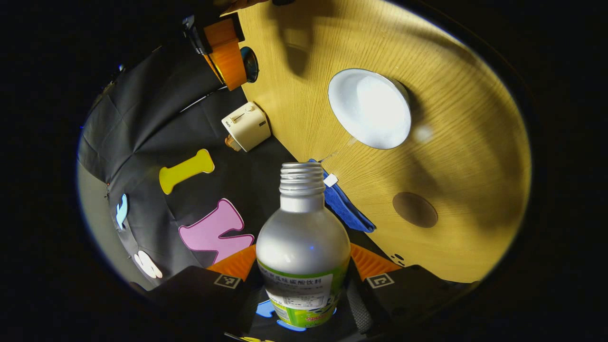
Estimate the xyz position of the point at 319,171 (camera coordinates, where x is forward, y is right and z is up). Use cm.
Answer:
(9.0, 1.1, 0.1)

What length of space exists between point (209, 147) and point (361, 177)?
0.68m

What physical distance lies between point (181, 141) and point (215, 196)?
16.03 inches

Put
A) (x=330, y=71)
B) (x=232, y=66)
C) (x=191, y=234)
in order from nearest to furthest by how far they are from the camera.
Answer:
(x=232, y=66)
(x=330, y=71)
(x=191, y=234)

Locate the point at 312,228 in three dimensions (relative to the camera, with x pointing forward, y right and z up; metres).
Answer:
(0.081, 0.006, -0.036)

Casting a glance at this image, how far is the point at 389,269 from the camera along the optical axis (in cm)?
7.0

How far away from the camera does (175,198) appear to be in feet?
1.59

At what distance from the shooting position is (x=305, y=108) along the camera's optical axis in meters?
0.29

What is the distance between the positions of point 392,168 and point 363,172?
8.4cm

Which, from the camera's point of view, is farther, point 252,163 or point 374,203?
point 252,163

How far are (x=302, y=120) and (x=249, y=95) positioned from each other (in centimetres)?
36.4

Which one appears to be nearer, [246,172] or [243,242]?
[243,242]

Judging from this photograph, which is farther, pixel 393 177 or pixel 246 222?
pixel 246 222

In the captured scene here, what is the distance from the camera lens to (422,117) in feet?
0.35

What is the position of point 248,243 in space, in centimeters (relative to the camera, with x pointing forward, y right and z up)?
(45.4, -18.8, -27.8)

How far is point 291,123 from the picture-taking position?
40.9 cm

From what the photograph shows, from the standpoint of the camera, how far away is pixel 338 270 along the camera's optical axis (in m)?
0.07

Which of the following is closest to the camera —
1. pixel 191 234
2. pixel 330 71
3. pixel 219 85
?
pixel 330 71

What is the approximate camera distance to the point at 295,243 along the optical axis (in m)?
0.07

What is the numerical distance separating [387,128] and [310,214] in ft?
0.35

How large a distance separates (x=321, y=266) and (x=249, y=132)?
1.945ft

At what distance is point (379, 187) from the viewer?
0.910 feet

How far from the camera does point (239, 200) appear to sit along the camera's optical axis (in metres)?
0.54
